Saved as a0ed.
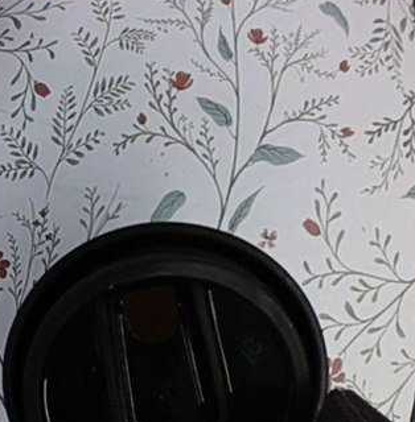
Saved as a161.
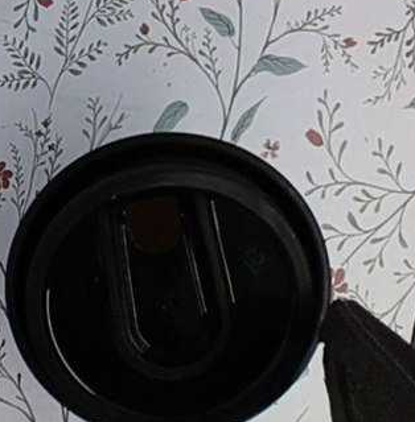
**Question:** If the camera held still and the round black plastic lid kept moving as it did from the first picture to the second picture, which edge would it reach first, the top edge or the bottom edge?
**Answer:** The top edge.

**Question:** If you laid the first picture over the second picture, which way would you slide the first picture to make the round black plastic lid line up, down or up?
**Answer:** Up.

